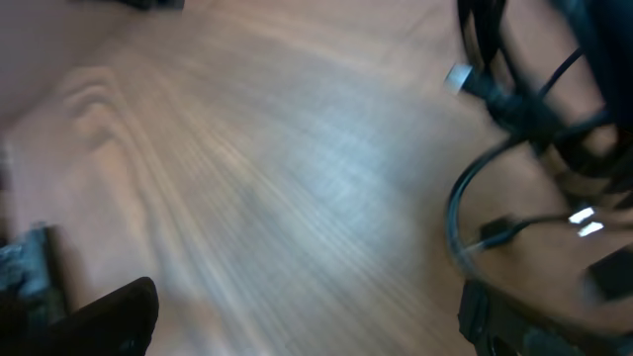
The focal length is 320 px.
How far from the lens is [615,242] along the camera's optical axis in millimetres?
169

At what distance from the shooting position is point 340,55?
33.2cm

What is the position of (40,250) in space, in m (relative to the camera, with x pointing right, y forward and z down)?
(-0.300, 0.349, 0.081)

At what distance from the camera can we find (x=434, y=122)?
0.25 metres

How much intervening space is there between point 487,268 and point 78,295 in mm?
368

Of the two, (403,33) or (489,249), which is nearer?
(489,249)

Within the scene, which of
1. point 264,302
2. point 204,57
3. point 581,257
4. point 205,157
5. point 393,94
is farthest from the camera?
point 204,57

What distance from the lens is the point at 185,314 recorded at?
0.841 feet

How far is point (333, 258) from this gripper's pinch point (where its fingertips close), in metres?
0.14

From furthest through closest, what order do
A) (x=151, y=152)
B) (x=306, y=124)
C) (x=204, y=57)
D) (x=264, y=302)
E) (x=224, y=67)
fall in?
(x=204, y=57)
(x=224, y=67)
(x=151, y=152)
(x=306, y=124)
(x=264, y=302)

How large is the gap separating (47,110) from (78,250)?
398mm

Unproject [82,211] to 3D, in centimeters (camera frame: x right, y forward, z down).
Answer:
(-28.1, 38.7, 4.1)

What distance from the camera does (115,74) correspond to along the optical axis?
1.797 feet

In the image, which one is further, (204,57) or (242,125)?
(204,57)

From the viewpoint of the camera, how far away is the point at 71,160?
46.0 cm

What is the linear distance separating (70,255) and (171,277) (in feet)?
0.54

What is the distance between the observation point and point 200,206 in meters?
0.31

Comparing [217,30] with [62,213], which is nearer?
[62,213]

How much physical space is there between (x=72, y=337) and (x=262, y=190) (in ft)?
0.74

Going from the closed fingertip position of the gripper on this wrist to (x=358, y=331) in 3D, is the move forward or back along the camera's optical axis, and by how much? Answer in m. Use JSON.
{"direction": "forward", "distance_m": 0.104}

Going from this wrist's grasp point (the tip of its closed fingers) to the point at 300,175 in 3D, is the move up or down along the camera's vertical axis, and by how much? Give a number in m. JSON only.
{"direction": "up", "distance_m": 0.036}

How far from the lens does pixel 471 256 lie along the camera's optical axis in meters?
0.19

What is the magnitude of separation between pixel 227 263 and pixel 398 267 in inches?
5.41

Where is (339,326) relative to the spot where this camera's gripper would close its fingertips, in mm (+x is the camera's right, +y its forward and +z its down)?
(17, 110, 61)

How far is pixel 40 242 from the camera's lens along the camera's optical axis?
0.36 m

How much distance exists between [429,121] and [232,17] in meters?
0.36

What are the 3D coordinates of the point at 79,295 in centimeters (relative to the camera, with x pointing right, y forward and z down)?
(-23.4, 31.8, 11.8)
